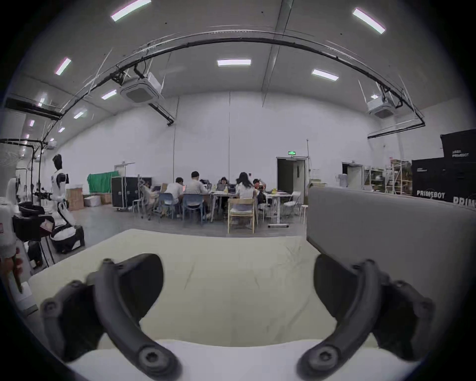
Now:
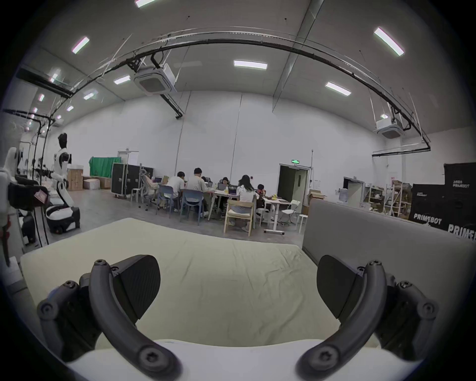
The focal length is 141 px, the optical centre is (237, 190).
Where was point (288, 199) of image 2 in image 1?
[289, 191]
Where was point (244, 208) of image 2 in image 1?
[245, 206]
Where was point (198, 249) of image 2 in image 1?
[201, 251]
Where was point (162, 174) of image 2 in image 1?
[161, 182]
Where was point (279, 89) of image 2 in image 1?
[266, 83]
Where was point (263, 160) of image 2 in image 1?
[260, 156]
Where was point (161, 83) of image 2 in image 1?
[147, 93]
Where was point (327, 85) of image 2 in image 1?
[313, 72]
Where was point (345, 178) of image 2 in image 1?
[343, 164]
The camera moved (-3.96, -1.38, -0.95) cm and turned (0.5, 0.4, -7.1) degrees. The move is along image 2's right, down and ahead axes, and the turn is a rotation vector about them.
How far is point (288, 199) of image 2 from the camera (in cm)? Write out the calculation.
Match in image 1: (289, 191)
Lens distortion: small
Corrected for the turn = (289, 191) rotated by (-0.5, -0.4, 7.1) degrees = (287, 199)
Disparity in x = 287 - 288 = -1 px, too small to triangulate
Depth by eye ≈ 703.6 cm
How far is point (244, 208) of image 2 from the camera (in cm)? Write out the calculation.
Match in image 1: (245, 206)
Lens distortion: small
Corrected for the turn = (245, 206) rotated by (-0.5, -0.4, 7.1) degrees = (242, 208)
Disparity in x = 242 - 244 = -2 px, too small to triangulate
Depth by eye ≈ 298.2 cm
